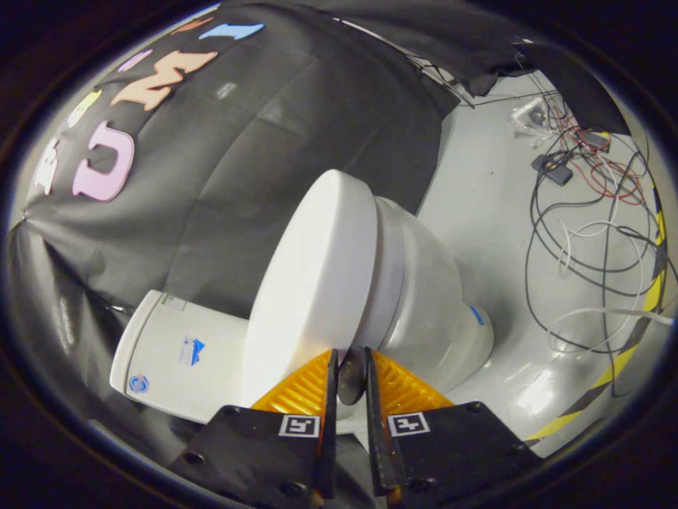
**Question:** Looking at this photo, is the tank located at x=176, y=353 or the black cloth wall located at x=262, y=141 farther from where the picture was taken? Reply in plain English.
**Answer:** My answer is the black cloth wall.

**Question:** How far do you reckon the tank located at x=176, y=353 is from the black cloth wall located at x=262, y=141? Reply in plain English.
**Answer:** I get 643 mm.

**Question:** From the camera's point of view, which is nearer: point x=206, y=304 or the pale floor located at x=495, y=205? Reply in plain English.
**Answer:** the pale floor located at x=495, y=205

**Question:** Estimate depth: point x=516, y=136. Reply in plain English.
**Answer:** The camera is 476 mm from point x=516, y=136.

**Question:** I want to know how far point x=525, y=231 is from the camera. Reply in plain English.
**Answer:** About 417 mm from the camera.

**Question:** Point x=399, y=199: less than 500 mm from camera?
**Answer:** no

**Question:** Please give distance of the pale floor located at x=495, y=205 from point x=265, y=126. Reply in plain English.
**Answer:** Estimated: 692 mm.

